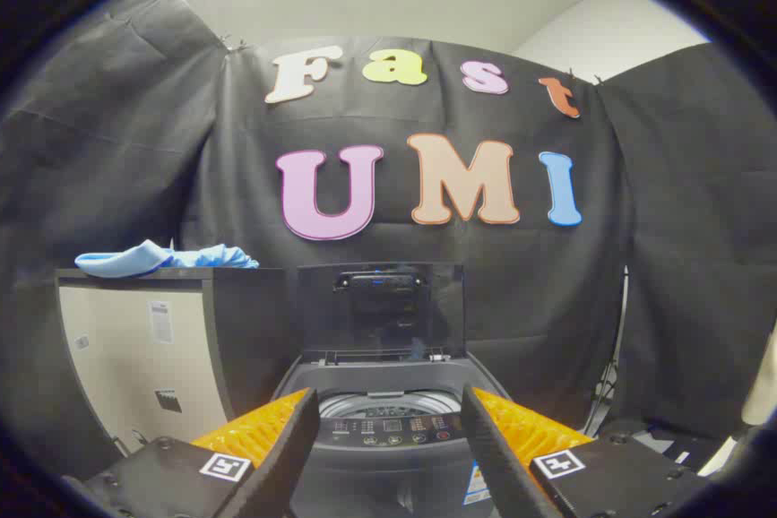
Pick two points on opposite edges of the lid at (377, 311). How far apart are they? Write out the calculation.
True size ≈ 34.1 cm
Edge pixels: (298, 311), (463, 311)
Apparent size = 463 - 298 = 165 px
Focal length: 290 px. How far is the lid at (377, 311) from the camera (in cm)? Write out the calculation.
Depth = focal length * true size / apparent size = 290 * 34.1 / 165 = 59.9 cm
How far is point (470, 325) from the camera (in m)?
0.814
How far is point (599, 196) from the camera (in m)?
0.845
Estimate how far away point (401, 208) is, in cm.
77.6
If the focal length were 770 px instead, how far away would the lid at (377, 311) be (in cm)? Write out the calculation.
Depth = focal length * true size / apparent size = 770 * 34.1 / 165 = 159.1 cm
